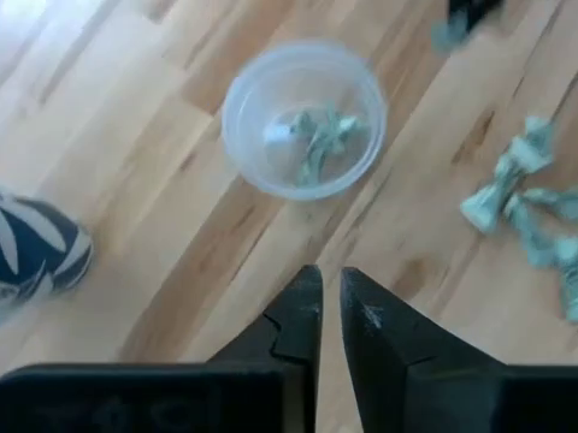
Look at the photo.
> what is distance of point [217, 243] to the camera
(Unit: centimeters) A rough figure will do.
The camera is 30 cm from point [217, 243].
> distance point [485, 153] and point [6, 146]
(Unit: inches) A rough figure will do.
Around 15 in, point to point.
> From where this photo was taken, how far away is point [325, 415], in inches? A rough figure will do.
I'd estimate 11 in.
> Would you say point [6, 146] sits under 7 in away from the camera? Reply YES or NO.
NO.
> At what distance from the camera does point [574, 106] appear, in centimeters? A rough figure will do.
That's 29 cm.
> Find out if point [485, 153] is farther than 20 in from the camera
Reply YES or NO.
NO.
